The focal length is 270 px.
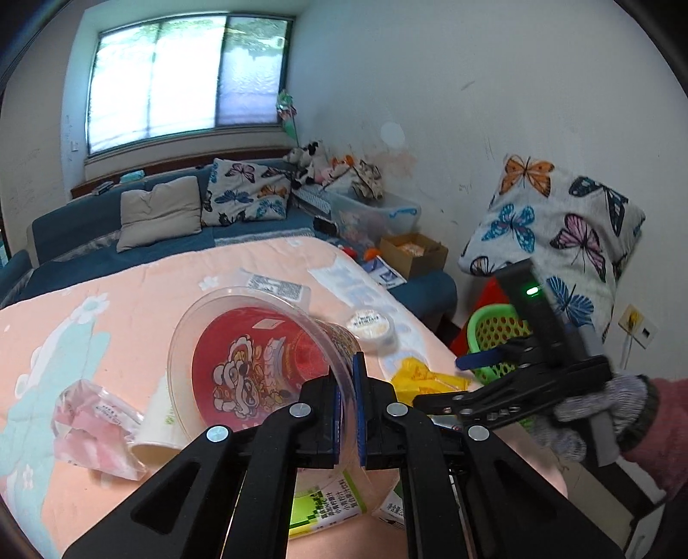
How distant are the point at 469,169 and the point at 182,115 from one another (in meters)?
2.473

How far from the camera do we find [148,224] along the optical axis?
4.246 ft

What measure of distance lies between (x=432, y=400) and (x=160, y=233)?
5.548 ft

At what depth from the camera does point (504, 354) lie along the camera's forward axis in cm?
22.6

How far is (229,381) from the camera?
136 millimetres

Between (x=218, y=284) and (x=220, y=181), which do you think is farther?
(x=220, y=181)

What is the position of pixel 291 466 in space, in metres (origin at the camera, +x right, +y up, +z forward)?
(-0.014, -0.046, 0.058)

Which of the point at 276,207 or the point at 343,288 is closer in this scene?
the point at 343,288

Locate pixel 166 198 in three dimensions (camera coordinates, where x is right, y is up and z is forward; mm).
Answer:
(-1143, 614, 1356)

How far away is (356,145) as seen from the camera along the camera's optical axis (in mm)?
1528

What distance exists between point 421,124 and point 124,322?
1.378 meters

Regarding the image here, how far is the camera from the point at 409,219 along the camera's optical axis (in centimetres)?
123.3

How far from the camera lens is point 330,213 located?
1.479 m

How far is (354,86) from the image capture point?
4.452 ft

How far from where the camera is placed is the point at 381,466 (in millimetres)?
65

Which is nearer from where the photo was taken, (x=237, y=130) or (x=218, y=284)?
(x=218, y=284)

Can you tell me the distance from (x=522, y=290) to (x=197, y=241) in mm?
1570
